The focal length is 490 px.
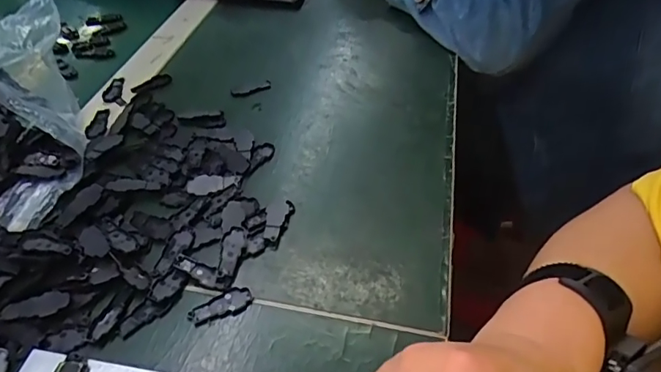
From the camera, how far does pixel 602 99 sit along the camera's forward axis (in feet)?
2.064

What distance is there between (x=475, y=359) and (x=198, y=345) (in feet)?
0.559

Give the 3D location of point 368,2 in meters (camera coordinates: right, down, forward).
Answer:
(0.048, -0.234, 0.619)

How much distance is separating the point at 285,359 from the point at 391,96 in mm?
277

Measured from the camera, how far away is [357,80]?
485mm

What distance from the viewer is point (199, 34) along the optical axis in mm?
561

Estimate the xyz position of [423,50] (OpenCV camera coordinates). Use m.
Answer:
(0.102, -0.149, 0.533)

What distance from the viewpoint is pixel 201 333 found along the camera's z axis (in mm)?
289

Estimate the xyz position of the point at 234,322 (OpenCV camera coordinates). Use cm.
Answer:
(-5.9, 8.3, 29.5)

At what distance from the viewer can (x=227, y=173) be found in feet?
1.261

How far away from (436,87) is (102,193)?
31.5 centimetres

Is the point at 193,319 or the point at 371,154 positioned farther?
the point at 371,154

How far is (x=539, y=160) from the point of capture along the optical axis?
2.282ft

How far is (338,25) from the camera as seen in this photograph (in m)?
0.580

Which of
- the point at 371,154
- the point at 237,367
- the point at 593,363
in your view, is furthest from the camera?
the point at 371,154

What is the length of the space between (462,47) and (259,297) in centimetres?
35.2

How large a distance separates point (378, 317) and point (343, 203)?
9.7cm

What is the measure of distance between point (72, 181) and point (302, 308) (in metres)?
0.200

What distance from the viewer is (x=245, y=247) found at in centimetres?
33.2

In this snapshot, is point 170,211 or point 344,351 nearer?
point 344,351

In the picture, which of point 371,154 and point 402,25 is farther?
point 402,25

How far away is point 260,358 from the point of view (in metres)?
0.278

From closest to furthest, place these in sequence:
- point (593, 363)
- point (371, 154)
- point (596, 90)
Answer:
point (593, 363), point (371, 154), point (596, 90)
